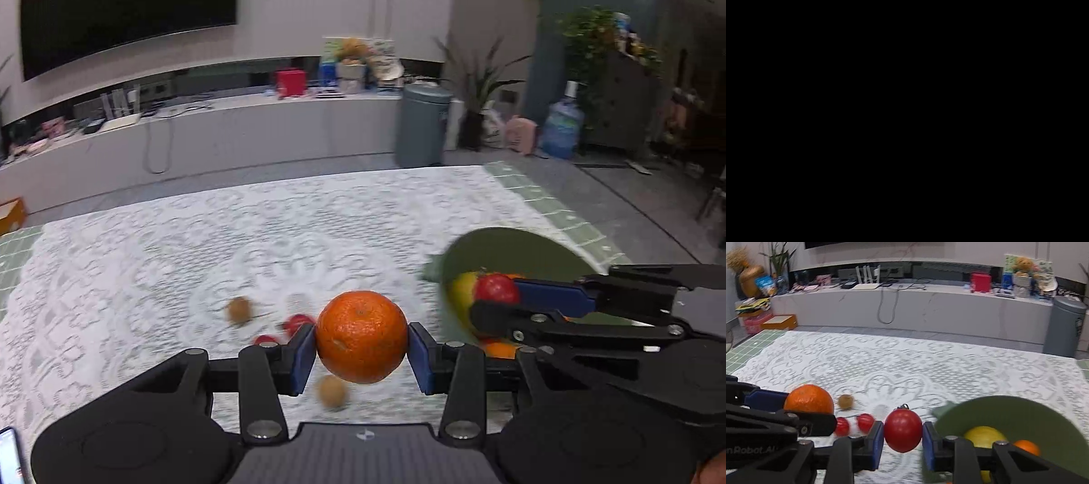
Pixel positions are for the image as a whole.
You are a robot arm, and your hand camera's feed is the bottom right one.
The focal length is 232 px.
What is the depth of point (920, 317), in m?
1.637
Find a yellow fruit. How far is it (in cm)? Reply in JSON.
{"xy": [984, 436], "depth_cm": 24.8}
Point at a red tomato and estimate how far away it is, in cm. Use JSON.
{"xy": [903, 431], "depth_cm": 13.7}
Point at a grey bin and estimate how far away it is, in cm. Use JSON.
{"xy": [1064, 325], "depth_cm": 116.5}
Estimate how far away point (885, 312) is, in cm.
169.0
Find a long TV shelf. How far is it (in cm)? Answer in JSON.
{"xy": [907, 303], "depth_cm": 161.2}
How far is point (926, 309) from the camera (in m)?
1.599
